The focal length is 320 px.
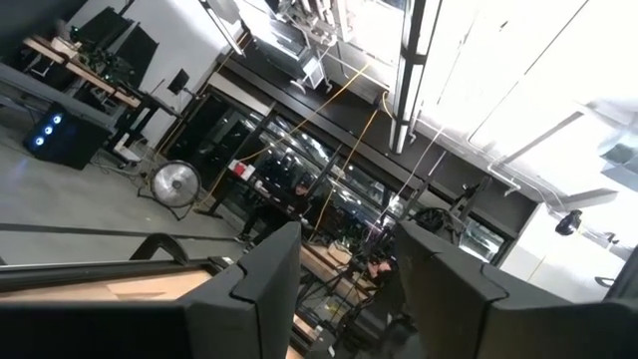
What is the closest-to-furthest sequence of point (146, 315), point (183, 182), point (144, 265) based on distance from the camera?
point (146, 315)
point (144, 265)
point (183, 182)

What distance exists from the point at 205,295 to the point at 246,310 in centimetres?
1.0

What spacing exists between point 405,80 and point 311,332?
2283 mm

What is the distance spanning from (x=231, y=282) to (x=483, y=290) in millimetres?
49

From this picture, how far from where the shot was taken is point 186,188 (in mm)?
3999

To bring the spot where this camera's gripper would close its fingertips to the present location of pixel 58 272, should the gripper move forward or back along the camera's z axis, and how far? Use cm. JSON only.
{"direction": "forward", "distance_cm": 35.3}

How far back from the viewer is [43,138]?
2988mm

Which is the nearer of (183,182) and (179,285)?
(179,285)

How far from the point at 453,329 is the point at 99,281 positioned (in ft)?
2.068

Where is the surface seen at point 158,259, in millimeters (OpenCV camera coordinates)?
(-382, 181, 752)

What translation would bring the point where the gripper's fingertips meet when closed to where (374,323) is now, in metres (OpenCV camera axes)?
(0.120, 0.327, 0.681)

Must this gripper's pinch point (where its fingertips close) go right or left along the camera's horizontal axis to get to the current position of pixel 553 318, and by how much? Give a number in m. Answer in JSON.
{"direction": "right", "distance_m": 0.021}

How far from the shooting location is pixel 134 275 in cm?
61.7

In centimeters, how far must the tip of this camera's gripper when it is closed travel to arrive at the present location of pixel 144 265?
67.3

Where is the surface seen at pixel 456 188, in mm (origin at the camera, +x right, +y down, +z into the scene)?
(1850, 87, 4420)

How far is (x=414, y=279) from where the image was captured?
8.9 cm

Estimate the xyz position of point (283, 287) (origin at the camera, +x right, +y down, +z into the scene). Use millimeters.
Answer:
(-9, 25, 78)

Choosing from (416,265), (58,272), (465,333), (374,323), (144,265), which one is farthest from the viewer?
(374,323)

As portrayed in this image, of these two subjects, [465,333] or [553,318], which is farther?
[465,333]

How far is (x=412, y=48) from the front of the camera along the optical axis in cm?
222.0

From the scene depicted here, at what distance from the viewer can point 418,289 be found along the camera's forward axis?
8.7cm

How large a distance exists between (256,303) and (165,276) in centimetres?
74.8

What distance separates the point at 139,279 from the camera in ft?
2.044

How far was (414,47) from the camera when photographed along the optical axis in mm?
2197

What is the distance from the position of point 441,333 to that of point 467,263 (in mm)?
18

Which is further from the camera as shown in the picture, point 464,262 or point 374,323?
point 374,323

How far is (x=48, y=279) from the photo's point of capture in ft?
1.456
